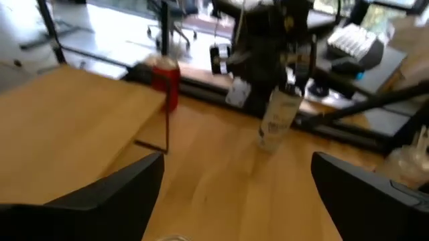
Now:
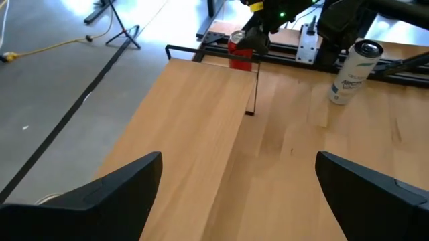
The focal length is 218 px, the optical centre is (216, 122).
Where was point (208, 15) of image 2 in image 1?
hidden
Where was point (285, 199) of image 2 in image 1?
out of view
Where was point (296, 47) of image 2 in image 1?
[227, 89]
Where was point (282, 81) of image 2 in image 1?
[208, 120]
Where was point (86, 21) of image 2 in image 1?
[21, 46]
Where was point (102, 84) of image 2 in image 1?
hidden
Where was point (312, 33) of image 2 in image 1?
[245, 80]
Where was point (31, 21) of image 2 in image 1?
out of view
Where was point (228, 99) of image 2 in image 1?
[118, 118]
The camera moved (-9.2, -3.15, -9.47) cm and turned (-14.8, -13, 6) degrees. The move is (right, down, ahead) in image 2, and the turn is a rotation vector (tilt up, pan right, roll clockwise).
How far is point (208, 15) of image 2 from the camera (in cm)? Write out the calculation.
Same point in image 1: hidden, so can't triangulate
Depth ≈ 229.1 cm
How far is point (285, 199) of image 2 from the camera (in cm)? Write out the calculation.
Same point in image 1: out of view, so can't triangulate
Depth ≈ 44.0 cm
